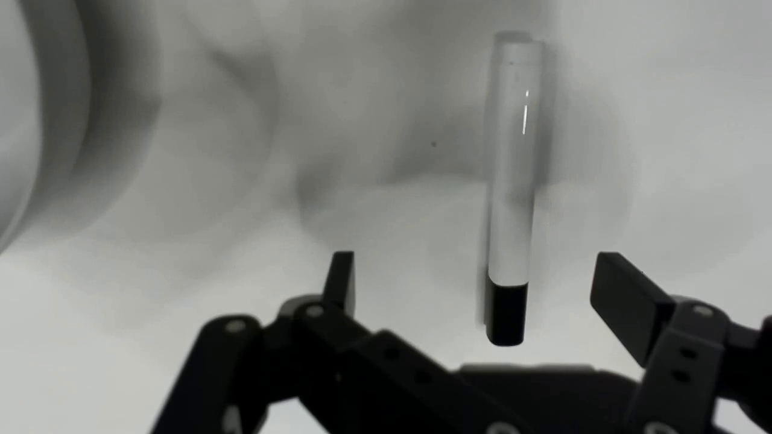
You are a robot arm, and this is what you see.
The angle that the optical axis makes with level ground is 68°.
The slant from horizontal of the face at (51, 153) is 79°.
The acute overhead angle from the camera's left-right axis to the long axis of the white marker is 86°.
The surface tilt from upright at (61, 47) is 14°.
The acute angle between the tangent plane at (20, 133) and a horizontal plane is 12°.
